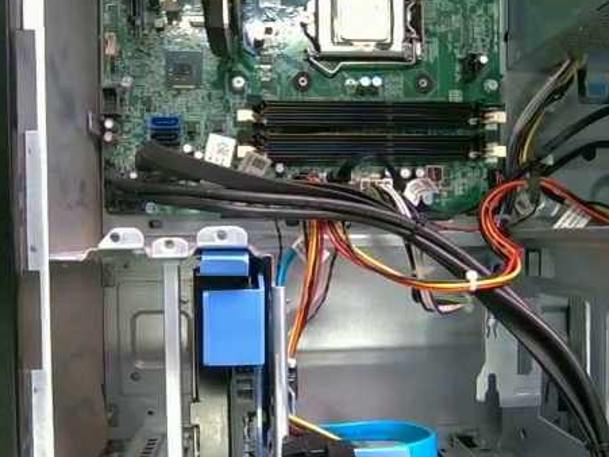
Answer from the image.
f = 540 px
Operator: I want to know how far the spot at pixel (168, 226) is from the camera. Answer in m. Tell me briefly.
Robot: Estimated at 0.326 meters.
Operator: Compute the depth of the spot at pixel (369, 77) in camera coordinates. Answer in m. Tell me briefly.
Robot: It's 0.331 meters away.
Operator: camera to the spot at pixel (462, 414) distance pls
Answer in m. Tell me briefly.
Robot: That's 0.349 meters.
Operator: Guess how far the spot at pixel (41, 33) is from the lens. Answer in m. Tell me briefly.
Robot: 0.169 meters from the camera.
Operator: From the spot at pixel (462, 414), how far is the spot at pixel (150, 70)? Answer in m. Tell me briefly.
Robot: Best guess: 0.293 meters.
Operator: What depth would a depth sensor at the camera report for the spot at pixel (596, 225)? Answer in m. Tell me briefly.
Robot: About 0.307 meters.
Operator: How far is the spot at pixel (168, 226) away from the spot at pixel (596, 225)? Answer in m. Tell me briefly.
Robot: Around 0.250 meters.
